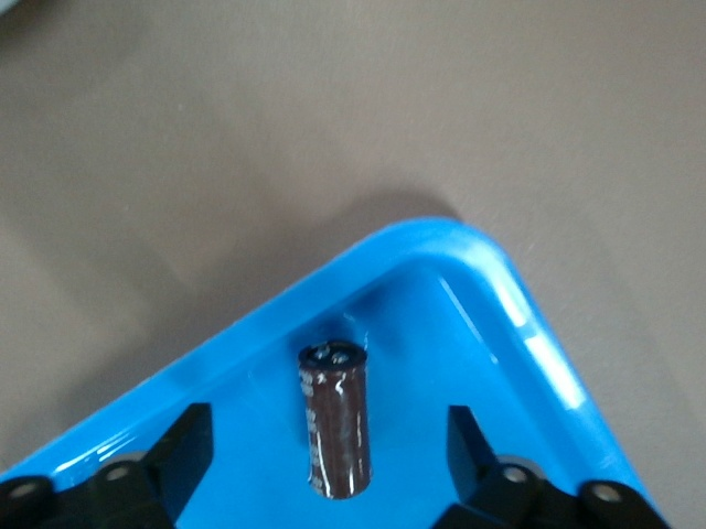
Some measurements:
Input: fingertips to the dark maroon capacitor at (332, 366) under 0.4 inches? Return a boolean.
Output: false
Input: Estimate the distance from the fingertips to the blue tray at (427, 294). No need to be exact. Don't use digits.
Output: three inches
